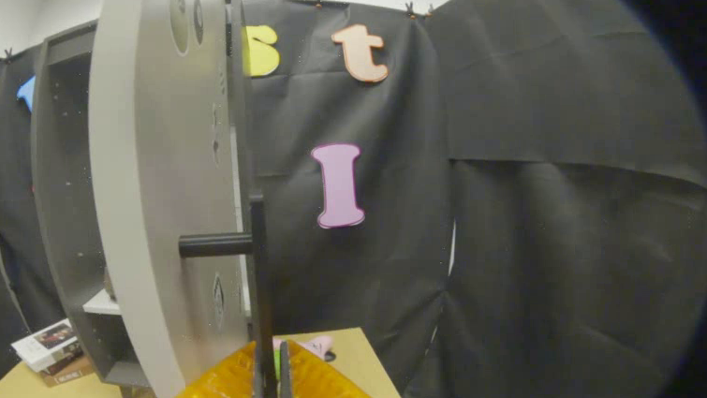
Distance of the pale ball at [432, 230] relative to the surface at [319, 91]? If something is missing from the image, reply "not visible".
not visible

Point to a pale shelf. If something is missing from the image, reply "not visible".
[101, 303]

